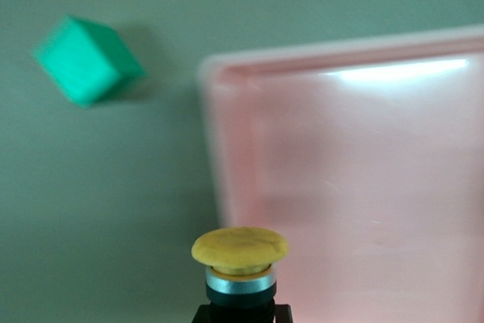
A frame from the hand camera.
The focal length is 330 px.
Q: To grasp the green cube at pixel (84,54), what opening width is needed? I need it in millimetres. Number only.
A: 69
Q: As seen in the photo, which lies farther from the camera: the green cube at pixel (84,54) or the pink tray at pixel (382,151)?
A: pink tray
